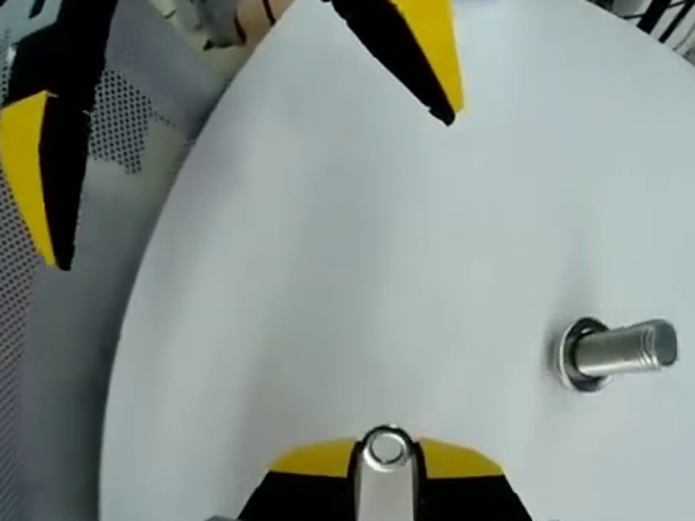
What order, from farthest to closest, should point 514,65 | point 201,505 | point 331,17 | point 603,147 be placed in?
point 331,17 > point 514,65 > point 603,147 > point 201,505

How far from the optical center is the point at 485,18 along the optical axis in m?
0.23

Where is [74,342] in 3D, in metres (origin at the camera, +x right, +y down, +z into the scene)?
(-0.173, 0.046, 0.166)

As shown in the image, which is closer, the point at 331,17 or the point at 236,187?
the point at 236,187

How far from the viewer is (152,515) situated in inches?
5.12

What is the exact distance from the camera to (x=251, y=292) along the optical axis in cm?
16.5

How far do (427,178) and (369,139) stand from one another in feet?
0.13

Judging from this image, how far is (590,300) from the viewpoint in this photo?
0.15m

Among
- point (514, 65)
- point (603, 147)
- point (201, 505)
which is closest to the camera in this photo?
point (201, 505)

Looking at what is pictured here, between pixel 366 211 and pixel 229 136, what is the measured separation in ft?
0.33

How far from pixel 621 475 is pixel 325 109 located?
275mm

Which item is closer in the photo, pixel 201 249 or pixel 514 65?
pixel 201 249

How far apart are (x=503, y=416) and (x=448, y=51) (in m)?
0.15

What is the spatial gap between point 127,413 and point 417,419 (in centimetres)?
15.2

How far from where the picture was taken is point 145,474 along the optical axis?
0.14m

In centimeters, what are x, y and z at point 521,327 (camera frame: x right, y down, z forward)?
(8.3, 3.1, 15.1)

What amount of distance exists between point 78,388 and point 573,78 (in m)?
0.42

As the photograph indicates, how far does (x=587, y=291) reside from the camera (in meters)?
0.15

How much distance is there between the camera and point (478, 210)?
171 mm

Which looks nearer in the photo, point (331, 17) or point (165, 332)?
point (165, 332)

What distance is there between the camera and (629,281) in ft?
0.51

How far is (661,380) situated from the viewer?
5.27 inches

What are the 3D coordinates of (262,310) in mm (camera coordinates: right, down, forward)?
(-40, 23, 162)
